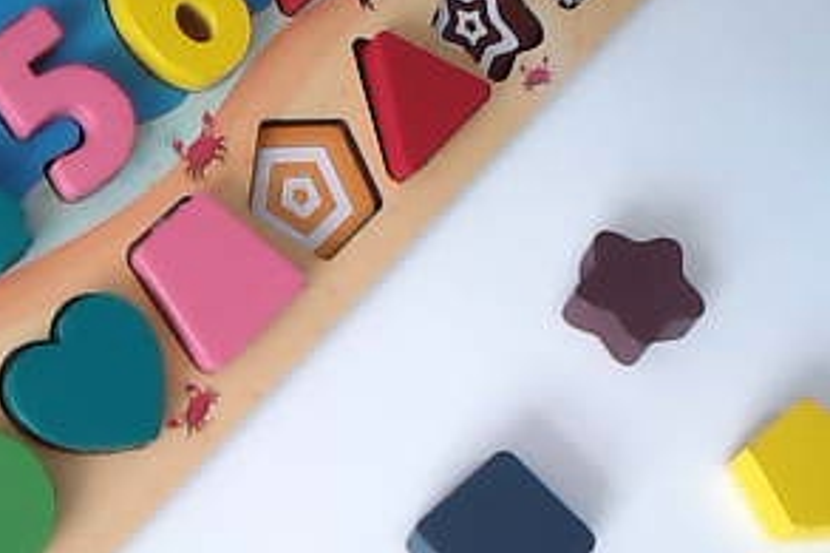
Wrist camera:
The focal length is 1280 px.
Does the star cut-out @ (635, 296) fit in 6 cm of space side to side?
=> yep
What's the range from the camera to the star cut-out @ (635, 296)? A rough figure will do.
=> ~32 cm
Tell me the distance between the camera and the navy cube. A rough figure will do.
=> ~29 cm
